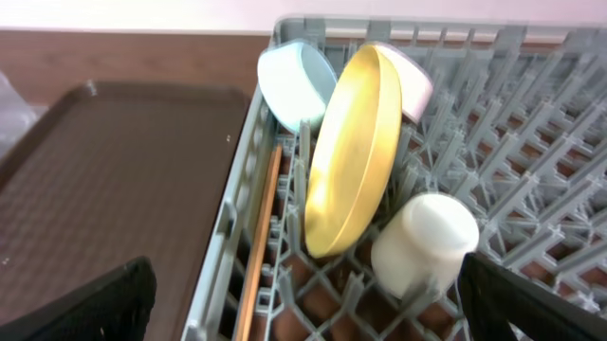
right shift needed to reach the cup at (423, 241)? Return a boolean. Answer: true
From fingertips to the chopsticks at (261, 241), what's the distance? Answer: 22.9 centimeters
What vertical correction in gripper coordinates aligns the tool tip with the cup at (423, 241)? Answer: down: 7.1 centimeters
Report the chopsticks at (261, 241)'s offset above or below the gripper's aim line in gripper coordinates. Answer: down: 12.8 centimeters
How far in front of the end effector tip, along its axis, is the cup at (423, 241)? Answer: 11.3 centimeters
